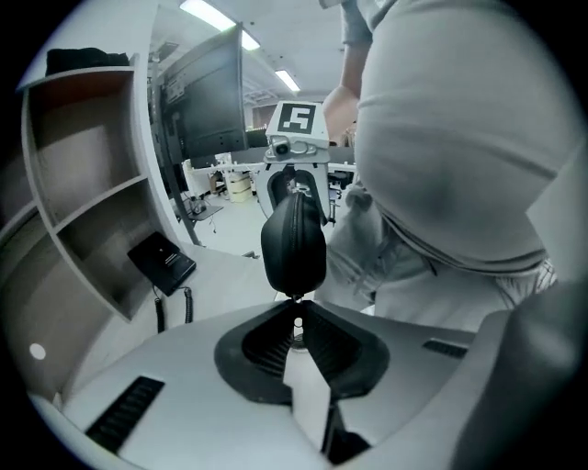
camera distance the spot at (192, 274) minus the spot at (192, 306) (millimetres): 75
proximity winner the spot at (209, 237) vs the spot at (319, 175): spot at (319, 175)
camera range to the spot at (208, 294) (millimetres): 283
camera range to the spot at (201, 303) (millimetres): 262
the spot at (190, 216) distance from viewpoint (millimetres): 848
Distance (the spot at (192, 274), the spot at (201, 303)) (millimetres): 110
